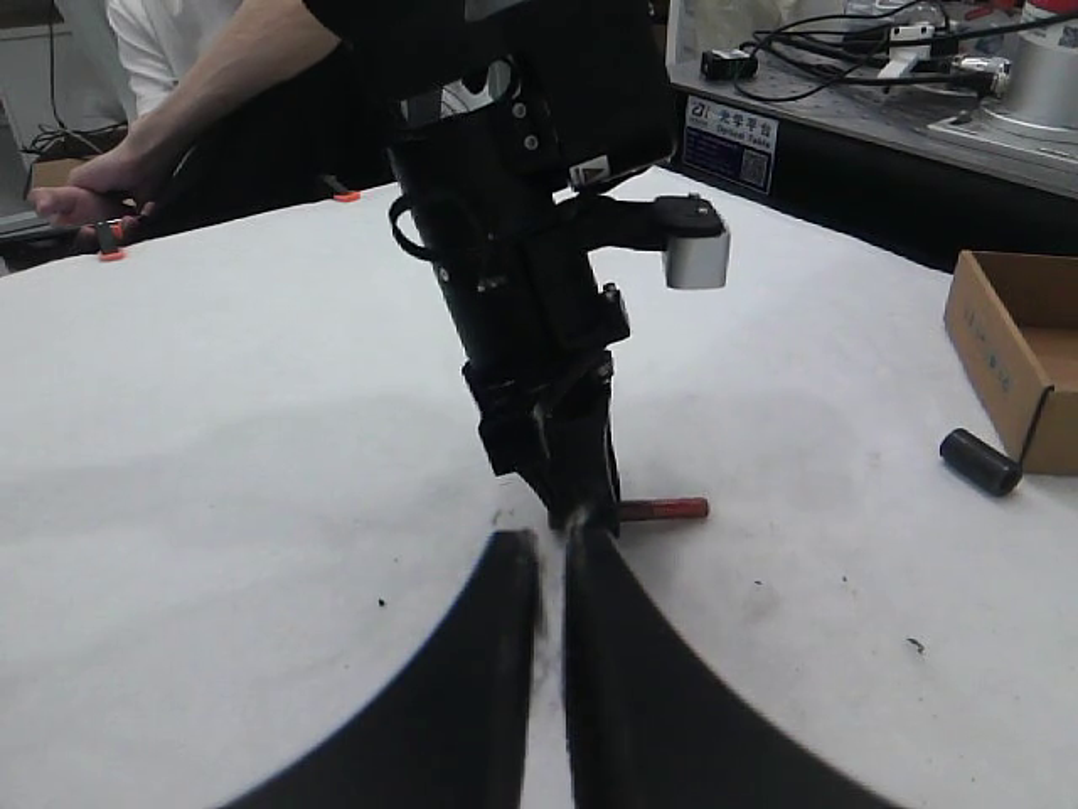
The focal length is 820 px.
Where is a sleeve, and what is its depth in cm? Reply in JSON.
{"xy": [152, 76], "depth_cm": 107.1}
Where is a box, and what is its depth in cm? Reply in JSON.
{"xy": [1035, 369], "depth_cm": 38.9}
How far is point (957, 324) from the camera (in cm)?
49.7
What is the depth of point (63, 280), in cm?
60.6
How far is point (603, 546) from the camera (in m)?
0.110
